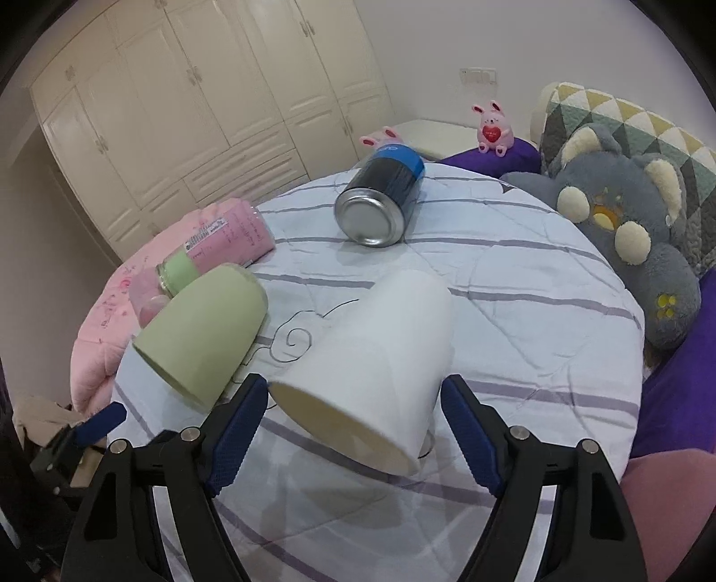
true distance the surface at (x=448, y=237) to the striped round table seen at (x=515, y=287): 0.08 meters
